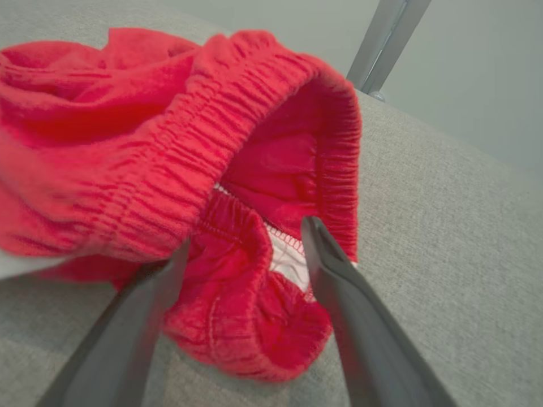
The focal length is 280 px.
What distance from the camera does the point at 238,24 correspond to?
59.4cm

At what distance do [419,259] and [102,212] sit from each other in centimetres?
15.4

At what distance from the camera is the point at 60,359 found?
9.0 cm

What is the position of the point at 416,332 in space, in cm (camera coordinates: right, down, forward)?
(6.4, 5.7, 13.2)

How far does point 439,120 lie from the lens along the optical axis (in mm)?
547

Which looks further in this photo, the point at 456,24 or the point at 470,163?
the point at 456,24

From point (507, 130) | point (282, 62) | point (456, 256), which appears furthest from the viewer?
point (507, 130)

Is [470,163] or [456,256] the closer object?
[456,256]

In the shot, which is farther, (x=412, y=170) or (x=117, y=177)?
(x=412, y=170)

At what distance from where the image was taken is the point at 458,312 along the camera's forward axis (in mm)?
145

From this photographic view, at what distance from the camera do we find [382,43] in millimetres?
510

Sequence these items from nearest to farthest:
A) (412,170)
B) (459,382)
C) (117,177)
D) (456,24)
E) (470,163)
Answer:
(117,177)
(459,382)
(412,170)
(470,163)
(456,24)

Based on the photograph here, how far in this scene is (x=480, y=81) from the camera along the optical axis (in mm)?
485

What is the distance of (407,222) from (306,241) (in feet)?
0.326

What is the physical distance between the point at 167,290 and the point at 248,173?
6.5 centimetres

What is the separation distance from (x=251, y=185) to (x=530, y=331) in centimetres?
15.7

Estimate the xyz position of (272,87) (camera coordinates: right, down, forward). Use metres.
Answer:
(0.000, -0.033, 0.080)

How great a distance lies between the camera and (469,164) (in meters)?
0.248

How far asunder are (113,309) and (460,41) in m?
0.592

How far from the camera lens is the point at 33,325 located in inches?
3.68

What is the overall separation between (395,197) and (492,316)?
77 mm

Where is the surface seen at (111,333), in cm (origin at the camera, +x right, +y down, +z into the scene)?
(-3.5, 2.9, 5.8)

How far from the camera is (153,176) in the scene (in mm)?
65
